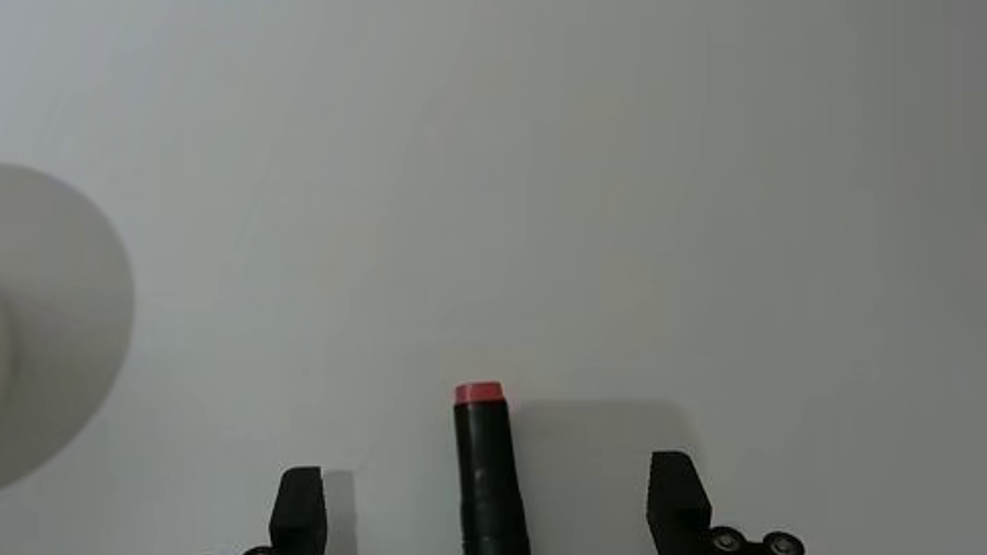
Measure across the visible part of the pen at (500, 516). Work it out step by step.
True span ≈ 1.5 cm
Opposite edges: (461, 521), (523, 514)
Span in the image = √((523 − 461)² + (521 − 514)²) = 62 px
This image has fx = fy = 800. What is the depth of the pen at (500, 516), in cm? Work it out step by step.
Distance from the camera = focal length × true span ÷ span in the image = 800 × 1.5 ÷ 62 = 19.4 cm
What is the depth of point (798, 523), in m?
0.211
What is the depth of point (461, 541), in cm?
20.3
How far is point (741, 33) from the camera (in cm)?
26.7
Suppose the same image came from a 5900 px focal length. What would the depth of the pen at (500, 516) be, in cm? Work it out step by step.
Distance from the camera = focal length × true span ÷ span in the image = 5900 × 1.5 ÷ 62 = 142.7 cm
